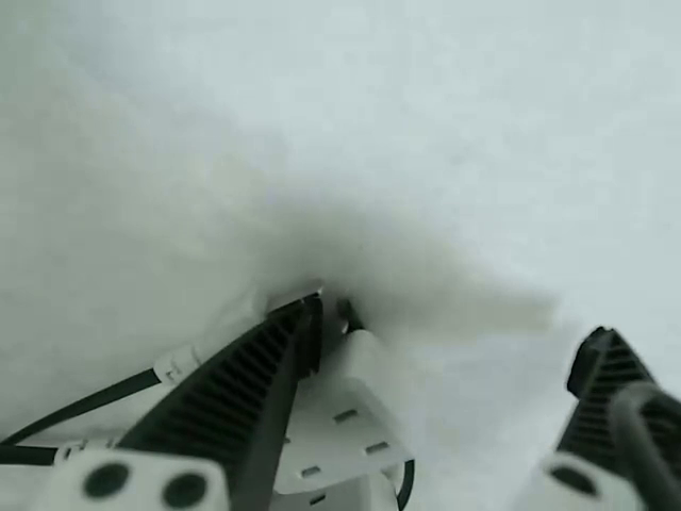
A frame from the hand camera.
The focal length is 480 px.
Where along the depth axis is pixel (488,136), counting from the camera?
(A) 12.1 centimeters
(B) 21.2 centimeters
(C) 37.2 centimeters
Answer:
A
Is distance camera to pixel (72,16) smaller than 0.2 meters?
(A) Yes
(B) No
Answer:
A
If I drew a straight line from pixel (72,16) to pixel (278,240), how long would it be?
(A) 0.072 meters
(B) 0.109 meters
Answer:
A
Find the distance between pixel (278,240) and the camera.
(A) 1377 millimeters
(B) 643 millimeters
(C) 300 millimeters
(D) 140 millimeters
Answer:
D
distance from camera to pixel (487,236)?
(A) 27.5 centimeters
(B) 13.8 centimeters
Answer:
B
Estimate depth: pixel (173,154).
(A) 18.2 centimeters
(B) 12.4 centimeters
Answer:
B
